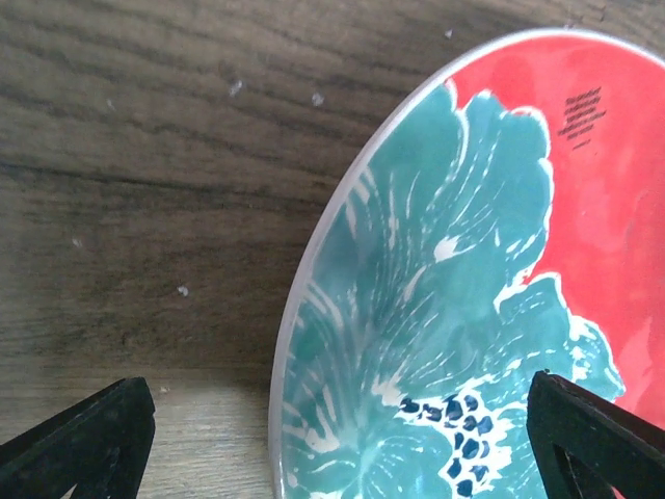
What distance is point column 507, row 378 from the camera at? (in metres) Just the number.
0.141
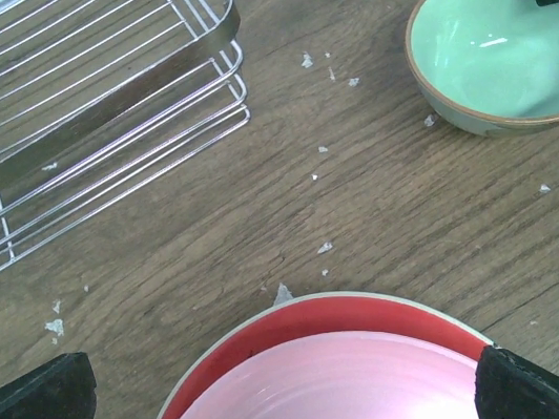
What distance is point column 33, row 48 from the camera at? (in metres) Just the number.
0.423
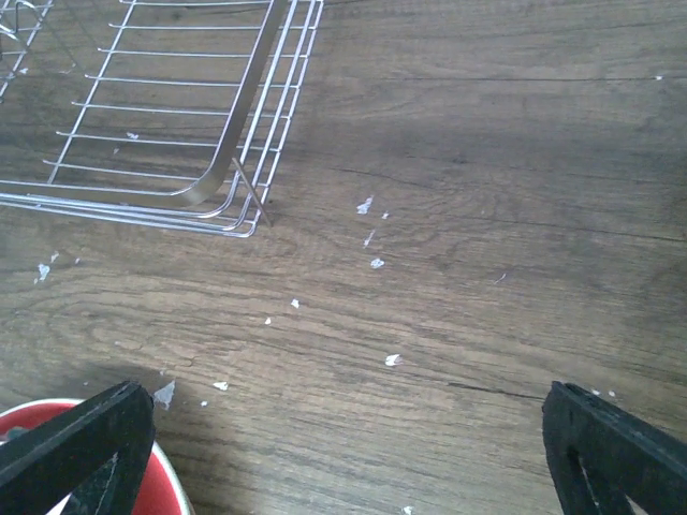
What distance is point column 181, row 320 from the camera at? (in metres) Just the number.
0.309
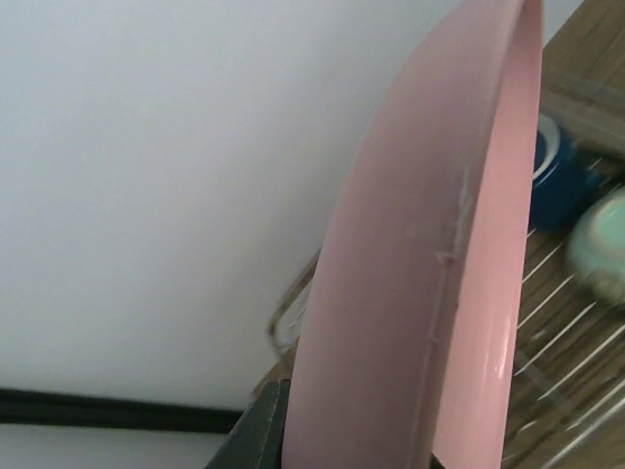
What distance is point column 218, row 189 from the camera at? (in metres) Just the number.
0.456
